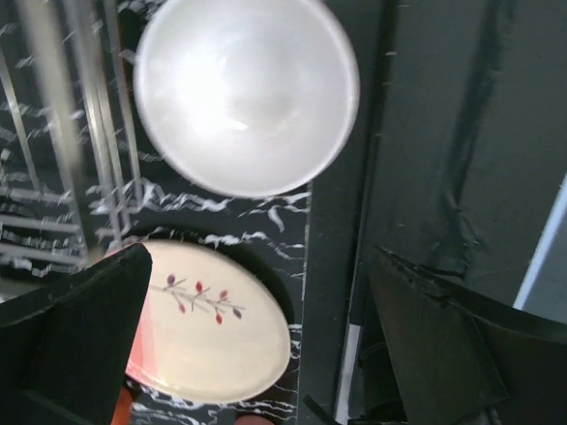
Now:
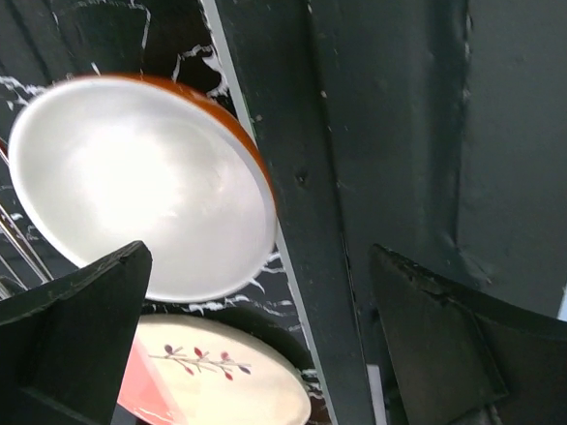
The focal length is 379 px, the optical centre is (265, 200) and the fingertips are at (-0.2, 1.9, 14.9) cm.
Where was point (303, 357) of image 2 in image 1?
[294, 310]
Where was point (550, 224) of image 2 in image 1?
[532, 198]
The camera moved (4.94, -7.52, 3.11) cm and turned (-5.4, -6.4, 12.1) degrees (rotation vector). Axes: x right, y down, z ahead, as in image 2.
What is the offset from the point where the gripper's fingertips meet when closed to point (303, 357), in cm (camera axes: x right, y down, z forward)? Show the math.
Match in image 1: (294, 310)
Lens distortion: small
With the camera's turn undone = (294, 310) rotated by (5.4, 6.4, -12.1) degrees = (355, 261)
Parallax in y = 261 − 357 = -96 px
Pixels from centre = 261 − 200 = 61 px
Depth = (focal length × move down − pixels from centre × move ahead) / parallax = (379 × (-7.52) − 61 × 3.11) / (-96) = (-2850.08 − 189.71) / (-96) = -3039.79 / (-96) = 31.7 cm
Right of the camera ≈ 3.2 cm
Down from the camera ≈ 13.3 cm
Offset = (right, down, depth) − fingertips = (3.2, 13.3, 31.7) − (-0.2, 1.9, 14.9) = (3.4, 11.4, 16.8) cm
Between the fingers? no
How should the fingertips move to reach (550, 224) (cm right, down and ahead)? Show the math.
Match in image 1: (532, 198)
Lens distortion: small
With the camera's turn undone = (532, 198) rotated by (5.4, 6.4, -12.1) degrees = (594, 94)
Parallax in y = 94 − 224 = -130 px
Pixels from centre = 94 − 200 = -106 px
Depth = (focal length × move down − pixels from centre × move ahead) / parallax = (379 × (-7.52) − (-106) × 3.11) / (-130) = (-2850.08 − (-329.66)) / (-130) = -2520.42 / (-130) = 19.4 cm
Right of the camera ≈ 14.8 cm
Down from the camera ≈ 1.3 cm
Offset = (right, down, depth) − fingertips = (14.8, 1.3, 19.4) − (-0.2, 1.9, 14.9) = (15.0, -0.6, 4.5) cm
Between the fingers? no
